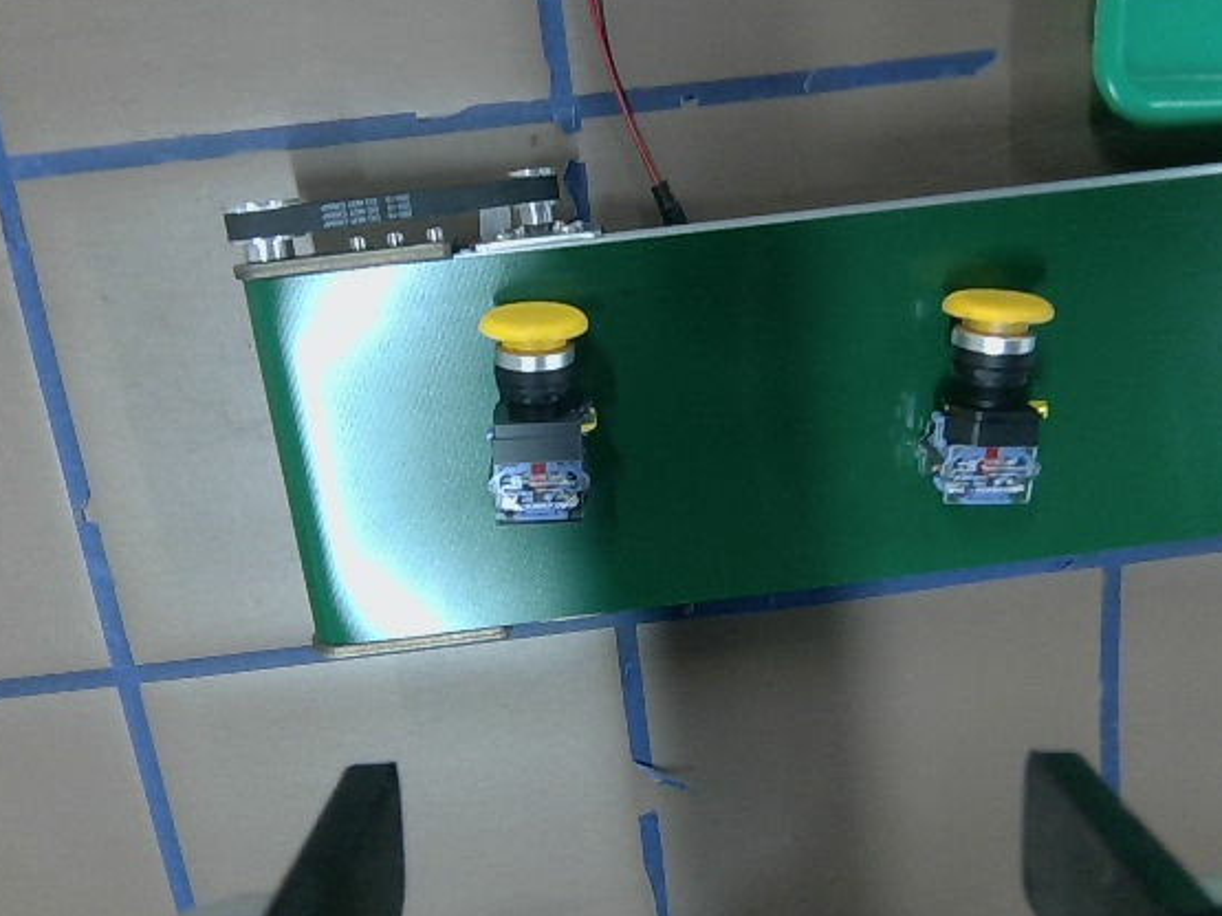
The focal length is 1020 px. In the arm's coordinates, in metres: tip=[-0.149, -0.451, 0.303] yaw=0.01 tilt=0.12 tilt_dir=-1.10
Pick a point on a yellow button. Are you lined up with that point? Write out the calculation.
Yellow button: at (538, 326)
Where the gripper would land: (627, 427)
Error right in the picture: about -0.032 m
Error up in the picture: about 0.042 m
Picture right, in the arm's axes = (cos(yaw), sin(yaw)) = (cos(0.01), sin(0.01)) = (1.000, 0.010)
Picture up, in the arm's axes = (-sin(yaw), cos(yaw)) = (-0.010, 1.000)
Move = error right * picture right + error up * picture up = -0.032 * (1.000, 0.010) + 0.042 * (-0.010, 1.000) = (-0.032, 0.042) m
Target = tip + move = (-0.149, -0.451) + (-0.032, 0.042) = (-0.181, -0.409) m
Distance to move = sqrt((-0.032)^2 + 0.042^2) = 0.053 m
Lined up (within 0.02 m)? 0.053 >= 0.02, so no
